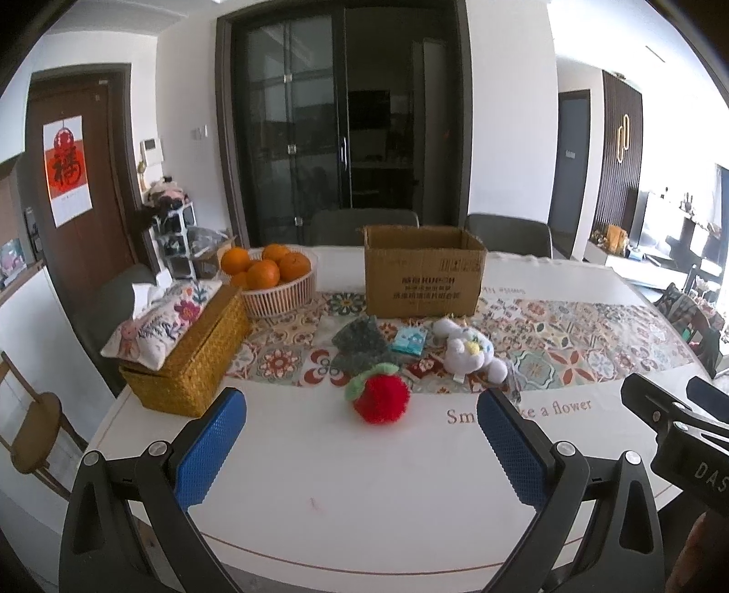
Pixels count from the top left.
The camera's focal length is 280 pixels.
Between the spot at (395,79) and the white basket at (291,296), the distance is 65.4 inches.
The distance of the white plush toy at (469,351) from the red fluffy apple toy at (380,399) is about 6.2 inches.
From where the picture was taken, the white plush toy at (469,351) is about 15.7 inches away.
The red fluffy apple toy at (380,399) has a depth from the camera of 13.7 inches.
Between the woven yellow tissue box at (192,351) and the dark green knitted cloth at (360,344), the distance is 10.8 inches.
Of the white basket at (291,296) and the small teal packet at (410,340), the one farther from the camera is the white basket.
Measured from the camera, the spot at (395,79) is 52.2 inches away.
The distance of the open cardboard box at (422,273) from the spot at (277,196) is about 61.7 inches.
